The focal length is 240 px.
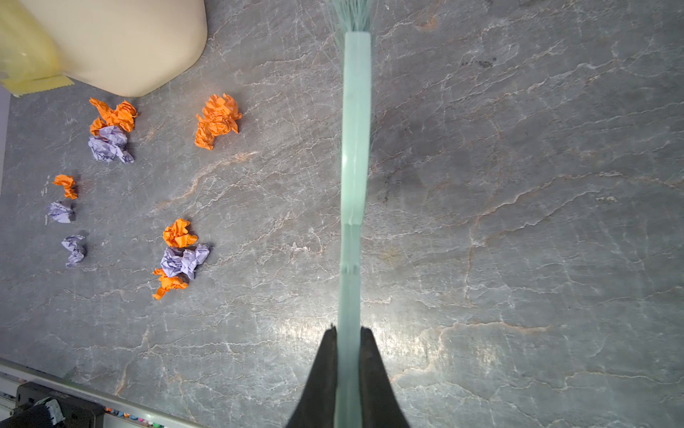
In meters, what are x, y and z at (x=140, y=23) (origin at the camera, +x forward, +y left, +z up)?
(0.256, 0.220, 0.182)

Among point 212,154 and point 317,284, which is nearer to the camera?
point 317,284

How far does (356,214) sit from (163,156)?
0.35 m

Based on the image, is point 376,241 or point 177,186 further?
point 177,186

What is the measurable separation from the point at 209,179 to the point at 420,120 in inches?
10.23

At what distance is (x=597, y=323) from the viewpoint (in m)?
0.18

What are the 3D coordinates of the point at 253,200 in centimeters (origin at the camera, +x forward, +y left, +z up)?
(28.1, 10.9, 0.7)

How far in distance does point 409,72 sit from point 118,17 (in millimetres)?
299

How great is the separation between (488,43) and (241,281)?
1.107 ft

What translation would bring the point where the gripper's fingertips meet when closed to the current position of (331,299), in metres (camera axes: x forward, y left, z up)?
(0.149, 0.013, -0.037)

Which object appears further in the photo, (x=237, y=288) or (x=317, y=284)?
(x=237, y=288)

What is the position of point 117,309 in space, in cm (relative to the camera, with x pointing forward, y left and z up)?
(34.0, 32.4, -13.7)

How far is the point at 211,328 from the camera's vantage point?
28.7 cm

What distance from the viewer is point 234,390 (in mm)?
271

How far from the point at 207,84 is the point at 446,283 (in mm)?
360

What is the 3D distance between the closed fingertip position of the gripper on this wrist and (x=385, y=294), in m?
0.14

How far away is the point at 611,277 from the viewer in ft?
0.58

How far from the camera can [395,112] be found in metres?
0.24

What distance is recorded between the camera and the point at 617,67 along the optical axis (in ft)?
0.61

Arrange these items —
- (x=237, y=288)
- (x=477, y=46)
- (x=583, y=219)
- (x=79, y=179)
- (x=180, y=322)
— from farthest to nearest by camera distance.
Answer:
(x=79, y=179) > (x=180, y=322) > (x=237, y=288) > (x=477, y=46) > (x=583, y=219)

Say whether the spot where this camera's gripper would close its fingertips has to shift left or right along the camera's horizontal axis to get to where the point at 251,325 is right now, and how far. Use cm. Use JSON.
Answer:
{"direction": "left", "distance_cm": 10.5}

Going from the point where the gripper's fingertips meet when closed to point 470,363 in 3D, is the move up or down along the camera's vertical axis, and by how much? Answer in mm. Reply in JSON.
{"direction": "down", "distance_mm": 73}

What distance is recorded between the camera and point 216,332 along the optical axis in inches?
11.17

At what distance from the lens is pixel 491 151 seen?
208mm

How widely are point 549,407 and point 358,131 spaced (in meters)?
0.25

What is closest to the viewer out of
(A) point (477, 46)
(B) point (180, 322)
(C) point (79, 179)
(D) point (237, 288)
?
(A) point (477, 46)

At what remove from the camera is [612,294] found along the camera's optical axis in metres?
0.18
